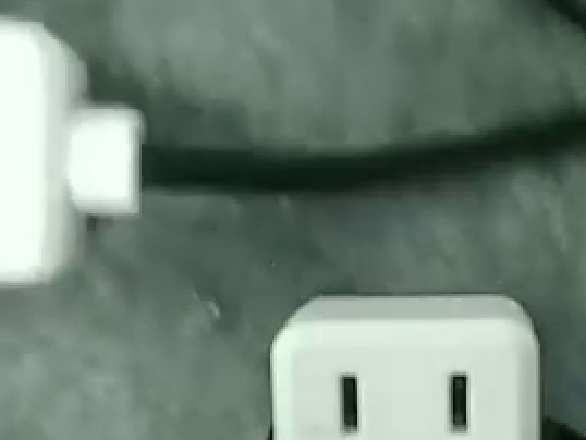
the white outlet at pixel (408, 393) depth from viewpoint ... 10.7 centimetres
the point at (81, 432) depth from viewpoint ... 13.2 centimetres
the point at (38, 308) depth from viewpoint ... 13.1 centimetres
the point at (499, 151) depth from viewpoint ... 12.9 centimetres
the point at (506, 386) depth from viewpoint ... 10.5 centimetres
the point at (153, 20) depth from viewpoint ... 13.1 centimetres
